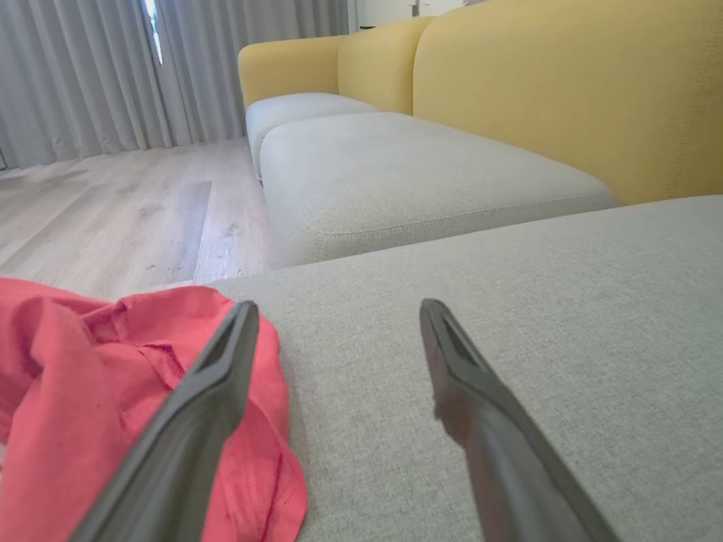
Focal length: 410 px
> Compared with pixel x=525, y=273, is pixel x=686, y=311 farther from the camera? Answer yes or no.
no
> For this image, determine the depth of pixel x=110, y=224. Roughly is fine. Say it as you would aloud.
one hundred sixty-seven centimetres
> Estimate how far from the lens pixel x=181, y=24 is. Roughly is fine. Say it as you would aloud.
two hundred ninety-eight centimetres
